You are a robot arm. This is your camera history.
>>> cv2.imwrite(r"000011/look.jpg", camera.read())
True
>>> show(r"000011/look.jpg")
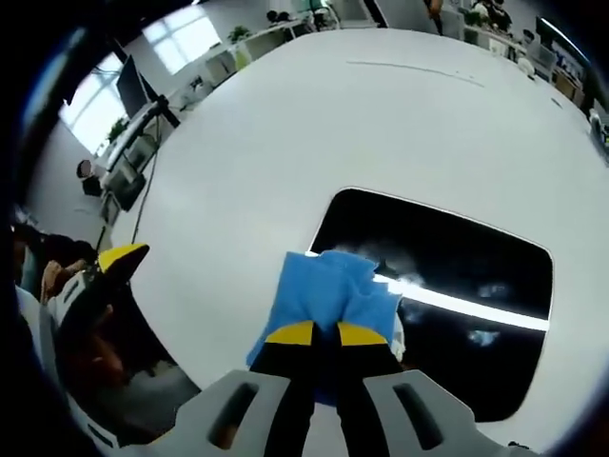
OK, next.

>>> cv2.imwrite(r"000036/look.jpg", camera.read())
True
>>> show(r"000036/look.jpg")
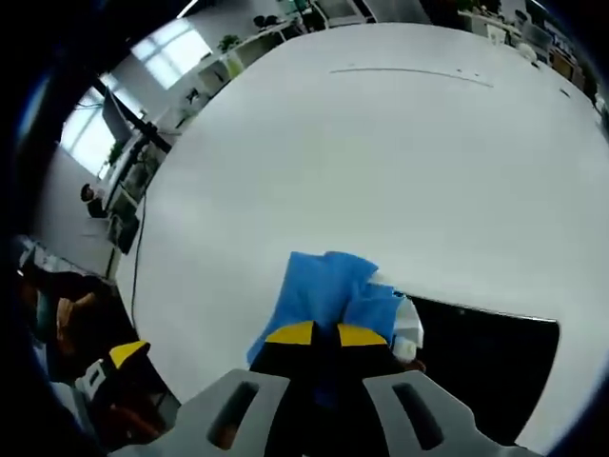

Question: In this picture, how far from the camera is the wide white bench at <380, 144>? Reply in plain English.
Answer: Estimated at 184 mm.

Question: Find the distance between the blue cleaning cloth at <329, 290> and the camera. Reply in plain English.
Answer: That's 111 mm.

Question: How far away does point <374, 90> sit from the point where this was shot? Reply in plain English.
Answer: Roughly 225 mm.

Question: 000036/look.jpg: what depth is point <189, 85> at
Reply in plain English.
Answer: Around 2799 mm.

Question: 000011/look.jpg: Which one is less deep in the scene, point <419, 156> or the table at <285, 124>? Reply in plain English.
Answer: That would be point <419, 156>.

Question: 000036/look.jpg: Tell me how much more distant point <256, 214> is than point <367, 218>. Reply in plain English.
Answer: I'd say 43 mm.

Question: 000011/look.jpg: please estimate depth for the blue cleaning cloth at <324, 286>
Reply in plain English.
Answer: Looks like 113 mm.

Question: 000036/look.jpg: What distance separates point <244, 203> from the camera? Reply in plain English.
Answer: Close to 216 mm.

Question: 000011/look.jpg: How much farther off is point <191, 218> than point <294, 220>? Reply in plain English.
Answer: Around 44 mm, I think.

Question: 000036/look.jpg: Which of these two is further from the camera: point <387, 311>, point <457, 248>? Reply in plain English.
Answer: I'd go with point <457, 248>.

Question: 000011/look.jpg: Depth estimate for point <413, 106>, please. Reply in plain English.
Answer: Looks like 208 mm.

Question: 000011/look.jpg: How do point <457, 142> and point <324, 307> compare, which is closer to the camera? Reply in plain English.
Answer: Point <324, 307>.

